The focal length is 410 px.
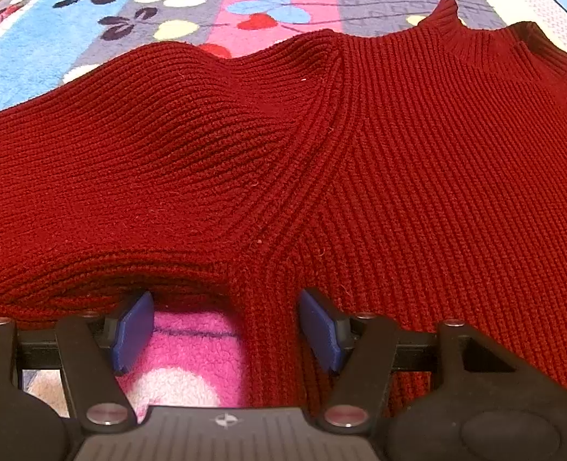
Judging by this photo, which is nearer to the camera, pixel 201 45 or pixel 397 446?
pixel 397 446

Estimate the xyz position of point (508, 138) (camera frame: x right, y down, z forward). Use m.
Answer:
(0.144, -0.054, 0.225)

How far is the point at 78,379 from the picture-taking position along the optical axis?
0.223 ft

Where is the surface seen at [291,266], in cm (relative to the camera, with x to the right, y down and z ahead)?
(0.3, 1.5, 16.6)

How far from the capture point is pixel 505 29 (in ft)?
1.050

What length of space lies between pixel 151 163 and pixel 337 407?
16.1 cm

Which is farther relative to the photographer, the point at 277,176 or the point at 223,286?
the point at 277,176

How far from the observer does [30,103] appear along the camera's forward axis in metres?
0.212

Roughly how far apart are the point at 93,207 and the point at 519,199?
0.724 ft

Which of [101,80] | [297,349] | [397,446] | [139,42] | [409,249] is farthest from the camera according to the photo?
[139,42]

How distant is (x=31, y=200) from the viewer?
0.175 meters

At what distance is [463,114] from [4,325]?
255 mm

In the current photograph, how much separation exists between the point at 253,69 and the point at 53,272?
0.175 m

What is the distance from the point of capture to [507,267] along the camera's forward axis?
0.174 meters

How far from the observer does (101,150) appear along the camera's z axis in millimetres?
197

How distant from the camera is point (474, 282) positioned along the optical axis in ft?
0.553

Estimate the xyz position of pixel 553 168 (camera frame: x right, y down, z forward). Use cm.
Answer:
(17.2, -3.4, 21.4)

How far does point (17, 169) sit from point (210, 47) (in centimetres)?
16.4

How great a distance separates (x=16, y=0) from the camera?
33.2 cm

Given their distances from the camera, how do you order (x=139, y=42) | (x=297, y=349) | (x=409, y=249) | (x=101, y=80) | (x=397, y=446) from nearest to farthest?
(x=397, y=446)
(x=297, y=349)
(x=409, y=249)
(x=101, y=80)
(x=139, y=42)

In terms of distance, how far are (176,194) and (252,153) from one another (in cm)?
4.3

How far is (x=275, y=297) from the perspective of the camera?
0.158 metres

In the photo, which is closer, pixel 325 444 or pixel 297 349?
pixel 325 444
